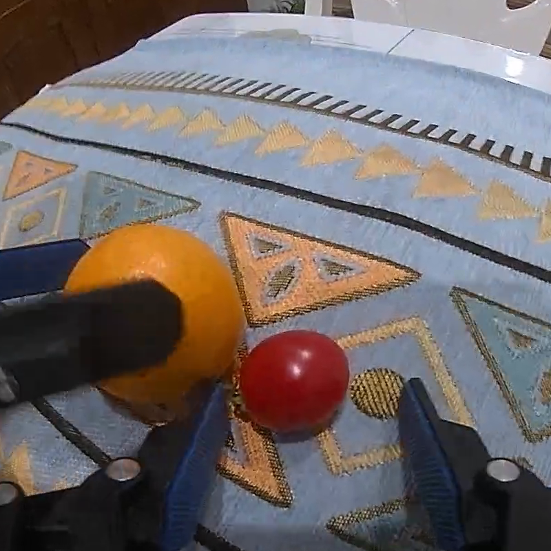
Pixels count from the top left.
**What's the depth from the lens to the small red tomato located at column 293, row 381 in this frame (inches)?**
approximately 4.4 inches

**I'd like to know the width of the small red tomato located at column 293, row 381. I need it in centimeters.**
approximately 3.1 centimeters

